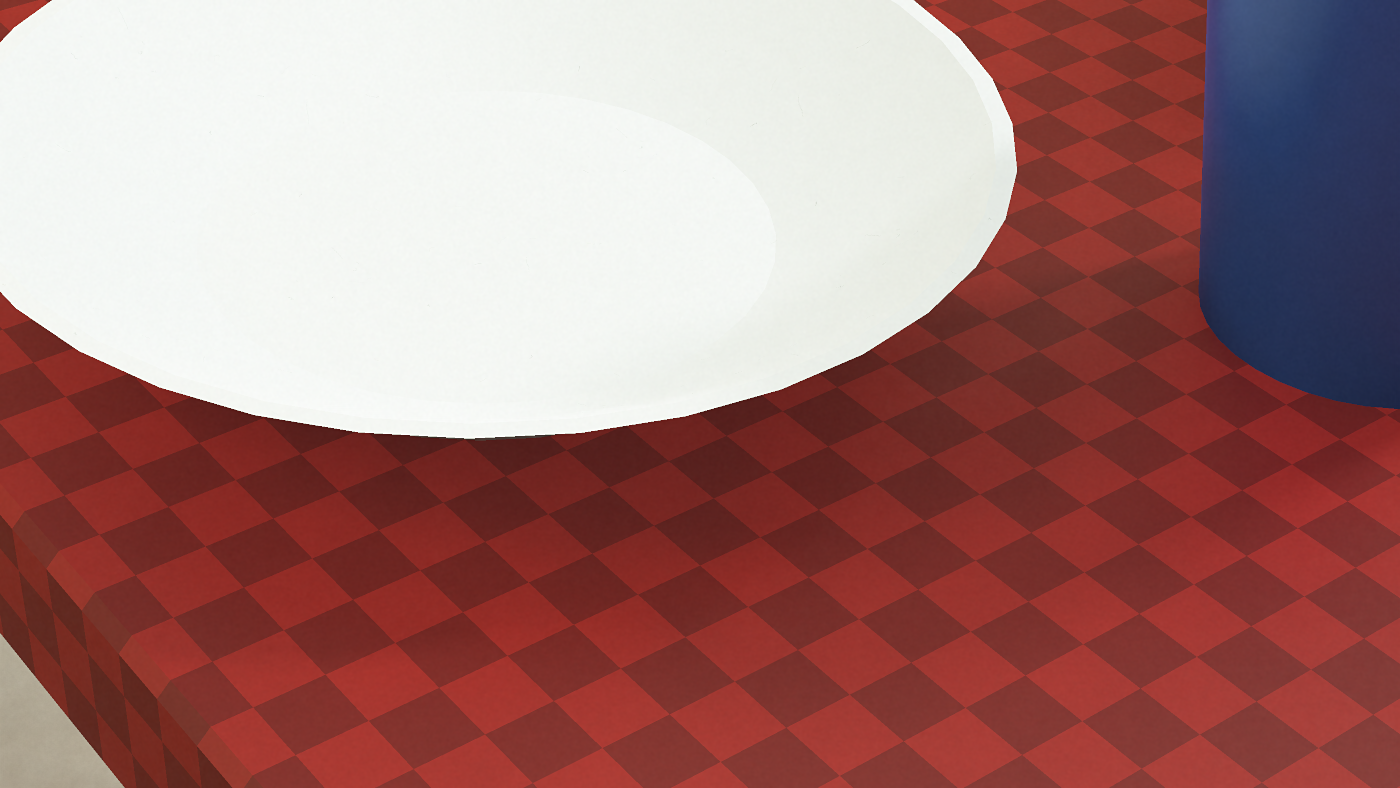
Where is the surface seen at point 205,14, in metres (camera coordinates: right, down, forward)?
(-0.079, -0.060, 0.407)

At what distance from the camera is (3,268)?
0.334 meters

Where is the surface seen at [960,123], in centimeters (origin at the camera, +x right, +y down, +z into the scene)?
(3.9, -4.0, 37.8)

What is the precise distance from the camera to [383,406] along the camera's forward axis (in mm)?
338

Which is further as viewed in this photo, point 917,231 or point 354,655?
point 917,231

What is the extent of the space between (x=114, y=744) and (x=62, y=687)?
1.5 centimetres

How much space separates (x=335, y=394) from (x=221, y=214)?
0.055 meters

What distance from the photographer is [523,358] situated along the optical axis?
35.6 centimetres

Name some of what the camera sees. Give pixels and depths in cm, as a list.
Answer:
- plate [490,199]: 38.9 cm

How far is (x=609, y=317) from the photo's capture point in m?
0.364

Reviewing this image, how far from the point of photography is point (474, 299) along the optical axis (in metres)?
0.367

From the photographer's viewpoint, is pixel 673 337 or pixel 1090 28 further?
pixel 1090 28

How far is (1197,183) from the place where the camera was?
408 millimetres

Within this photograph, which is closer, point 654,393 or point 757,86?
point 654,393

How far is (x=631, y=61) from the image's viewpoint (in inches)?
16.42

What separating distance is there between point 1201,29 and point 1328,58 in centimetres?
12.5

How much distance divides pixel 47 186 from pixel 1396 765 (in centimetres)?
20.0

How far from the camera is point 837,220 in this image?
0.379 meters
